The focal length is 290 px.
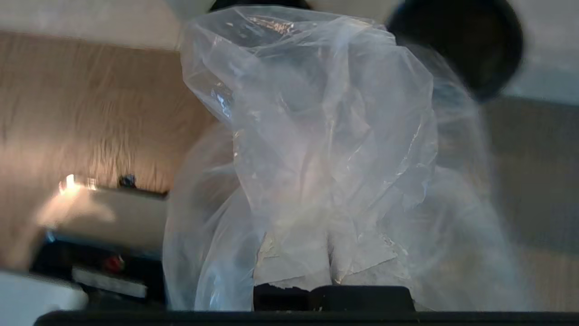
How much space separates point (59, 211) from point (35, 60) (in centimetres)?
59.3

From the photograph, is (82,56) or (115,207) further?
(82,56)

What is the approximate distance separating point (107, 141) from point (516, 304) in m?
1.075

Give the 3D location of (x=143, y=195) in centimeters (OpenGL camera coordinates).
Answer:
(-26.5, -5.5, -51.9)

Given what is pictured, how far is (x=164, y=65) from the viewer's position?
31.65 inches

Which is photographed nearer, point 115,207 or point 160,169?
point 115,207

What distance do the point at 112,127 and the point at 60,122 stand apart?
0.509ft

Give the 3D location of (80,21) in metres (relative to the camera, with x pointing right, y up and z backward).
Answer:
(-0.618, 0.420, -0.848)

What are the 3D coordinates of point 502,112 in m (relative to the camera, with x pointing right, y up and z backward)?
(0.522, 0.130, -0.718)

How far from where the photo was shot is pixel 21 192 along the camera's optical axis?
77.8 cm

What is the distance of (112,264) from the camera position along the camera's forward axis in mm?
505

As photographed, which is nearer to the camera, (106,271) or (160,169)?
(106,271)

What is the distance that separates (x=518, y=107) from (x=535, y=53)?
150mm

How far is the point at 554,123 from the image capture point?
0.706 m

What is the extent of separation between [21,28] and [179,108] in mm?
560

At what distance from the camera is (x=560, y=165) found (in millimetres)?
691

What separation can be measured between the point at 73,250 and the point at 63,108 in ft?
1.630

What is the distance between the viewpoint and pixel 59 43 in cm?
84.0

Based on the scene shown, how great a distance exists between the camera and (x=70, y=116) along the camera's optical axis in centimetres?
80.1

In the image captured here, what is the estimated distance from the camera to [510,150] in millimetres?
704

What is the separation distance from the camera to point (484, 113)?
72.0cm
